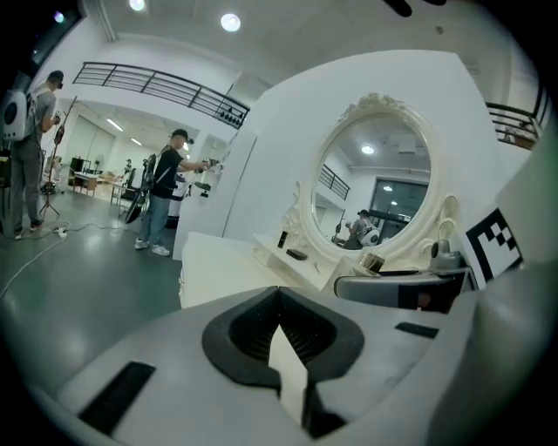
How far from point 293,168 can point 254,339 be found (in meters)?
0.88

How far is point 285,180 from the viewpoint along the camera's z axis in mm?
866

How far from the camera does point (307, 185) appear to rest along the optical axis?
1.960 ft

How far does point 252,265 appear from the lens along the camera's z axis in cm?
49.8

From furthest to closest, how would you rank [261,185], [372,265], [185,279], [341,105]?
[261,185]
[341,105]
[185,279]
[372,265]

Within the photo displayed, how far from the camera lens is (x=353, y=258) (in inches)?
13.98

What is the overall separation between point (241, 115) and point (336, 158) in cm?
389.5

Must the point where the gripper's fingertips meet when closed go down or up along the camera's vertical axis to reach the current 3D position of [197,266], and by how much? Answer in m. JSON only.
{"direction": "down", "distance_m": 0.082}

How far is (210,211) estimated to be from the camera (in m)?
1.53

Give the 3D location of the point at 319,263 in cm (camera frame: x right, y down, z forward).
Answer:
(14.6, 14.7, 45.0)

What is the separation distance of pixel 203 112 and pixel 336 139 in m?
3.65

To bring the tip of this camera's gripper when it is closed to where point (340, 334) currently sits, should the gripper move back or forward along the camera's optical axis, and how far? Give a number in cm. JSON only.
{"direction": "back", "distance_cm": 6.6}

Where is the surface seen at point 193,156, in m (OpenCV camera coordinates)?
(-2.020, -1.571, 2.597)

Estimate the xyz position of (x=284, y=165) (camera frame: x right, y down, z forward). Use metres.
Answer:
(0.043, -0.415, 0.914)

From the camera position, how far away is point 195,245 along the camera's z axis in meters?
0.49

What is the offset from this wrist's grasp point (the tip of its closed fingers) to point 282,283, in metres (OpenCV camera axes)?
(0.006, 0.161, 0.329)

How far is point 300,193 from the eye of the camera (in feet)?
2.01

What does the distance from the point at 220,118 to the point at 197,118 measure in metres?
0.61

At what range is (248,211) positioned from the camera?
122.6cm

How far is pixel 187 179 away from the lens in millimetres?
2330

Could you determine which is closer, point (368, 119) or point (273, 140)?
point (368, 119)

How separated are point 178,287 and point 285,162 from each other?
4.871ft

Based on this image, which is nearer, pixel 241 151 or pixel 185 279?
pixel 185 279

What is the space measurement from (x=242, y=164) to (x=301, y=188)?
4.061 feet

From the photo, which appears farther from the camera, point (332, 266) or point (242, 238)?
point (242, 238)

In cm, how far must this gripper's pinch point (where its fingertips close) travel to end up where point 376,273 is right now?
11.0

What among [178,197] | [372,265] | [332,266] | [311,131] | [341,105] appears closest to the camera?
[372,265]
